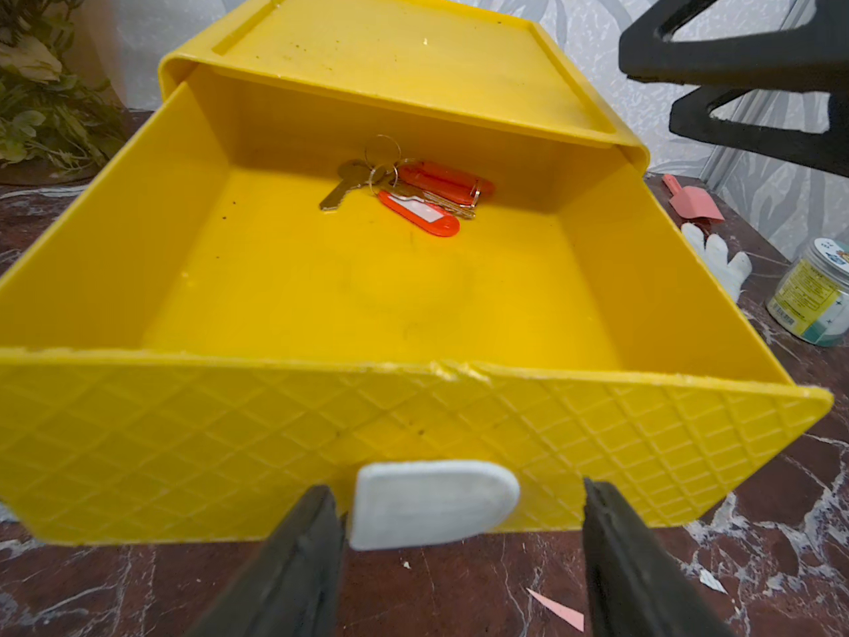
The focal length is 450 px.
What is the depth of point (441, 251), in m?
0.209
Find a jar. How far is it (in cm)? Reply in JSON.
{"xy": [826, 291], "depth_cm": 47.8}
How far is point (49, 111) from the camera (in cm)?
40.9
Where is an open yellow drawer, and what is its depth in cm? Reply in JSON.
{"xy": [307, 451], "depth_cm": 9.4}
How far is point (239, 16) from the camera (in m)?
0.200
